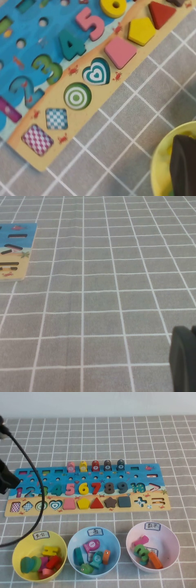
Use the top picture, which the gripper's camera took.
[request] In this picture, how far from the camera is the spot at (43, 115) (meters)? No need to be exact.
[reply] That's 0.31 meters.
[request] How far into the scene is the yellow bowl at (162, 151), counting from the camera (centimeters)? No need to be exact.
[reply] 30 centimeters or so.
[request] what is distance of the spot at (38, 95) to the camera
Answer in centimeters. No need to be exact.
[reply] Looks like 31 centimeters.
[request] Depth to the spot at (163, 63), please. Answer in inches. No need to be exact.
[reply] Roughly 13 inches.
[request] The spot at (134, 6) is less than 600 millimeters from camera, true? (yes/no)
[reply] Yes.
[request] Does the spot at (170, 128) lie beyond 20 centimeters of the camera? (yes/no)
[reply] Yes.
